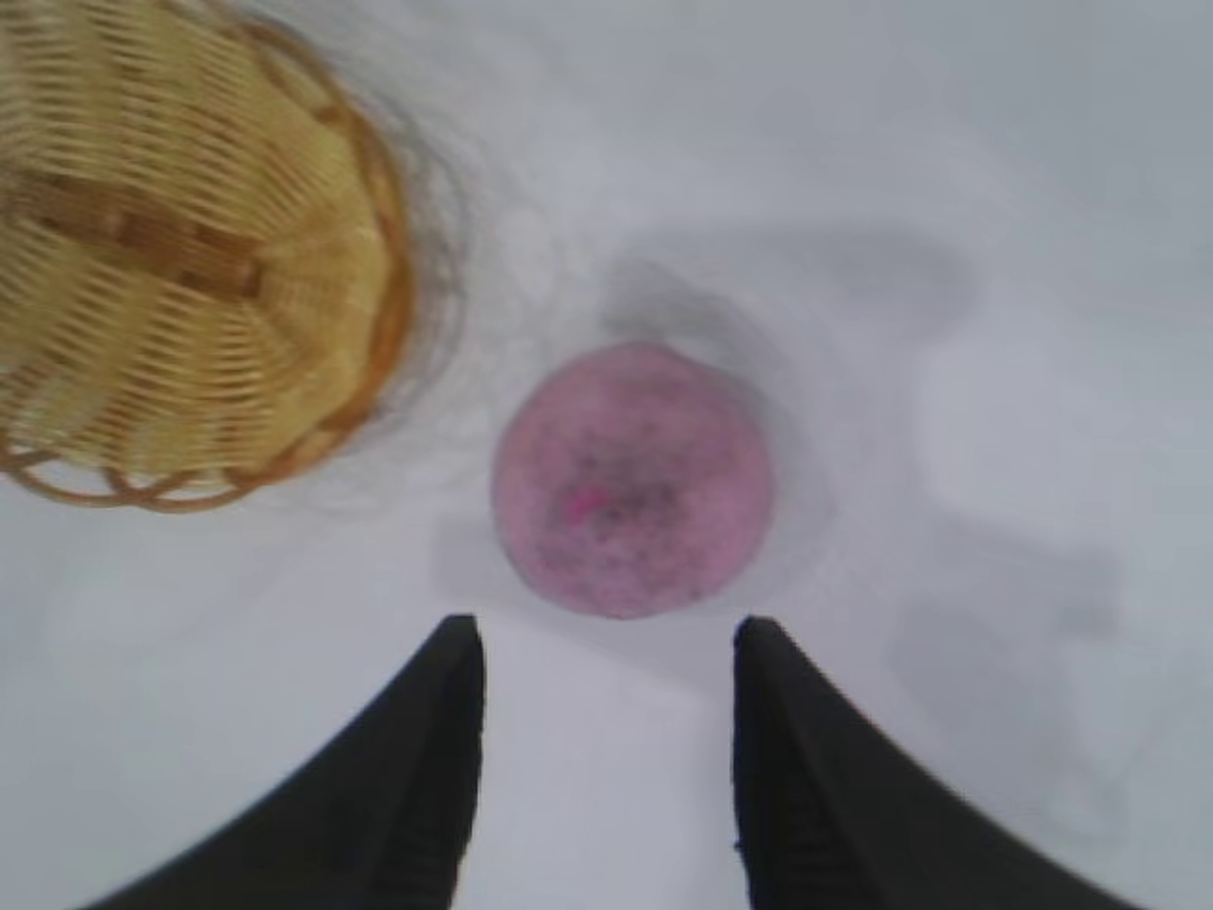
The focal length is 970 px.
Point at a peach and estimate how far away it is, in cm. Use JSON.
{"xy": [633, 480], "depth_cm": 19.0}
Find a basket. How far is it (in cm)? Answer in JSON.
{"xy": [182, 264], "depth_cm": 24.3}
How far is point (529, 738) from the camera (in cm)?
24.6
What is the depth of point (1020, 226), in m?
0.22
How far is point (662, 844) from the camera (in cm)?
24.2
